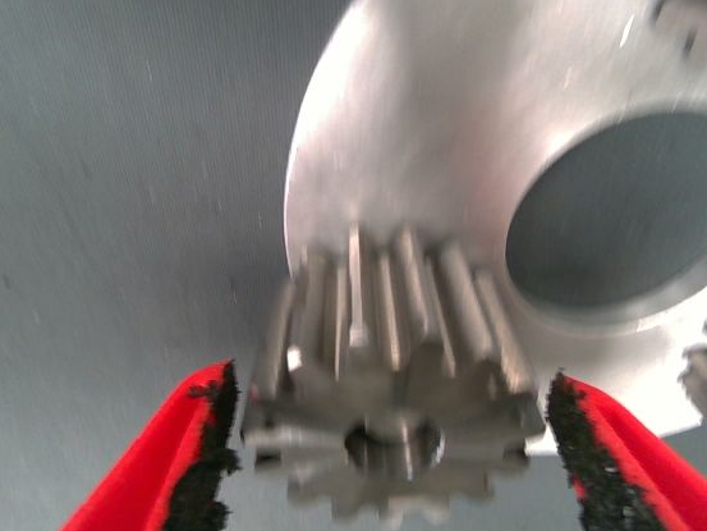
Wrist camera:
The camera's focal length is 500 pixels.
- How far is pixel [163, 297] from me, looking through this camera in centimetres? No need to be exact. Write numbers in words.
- eleven centimetres
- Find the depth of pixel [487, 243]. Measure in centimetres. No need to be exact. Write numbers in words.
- ten centimetres
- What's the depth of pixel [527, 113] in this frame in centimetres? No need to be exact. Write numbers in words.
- nine centimetres
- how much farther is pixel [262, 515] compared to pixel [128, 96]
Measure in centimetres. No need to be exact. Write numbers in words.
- eight centimetres
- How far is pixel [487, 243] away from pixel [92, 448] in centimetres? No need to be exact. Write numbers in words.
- thirteen centimetres
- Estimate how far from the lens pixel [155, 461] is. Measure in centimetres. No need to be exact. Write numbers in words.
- seven centimetres
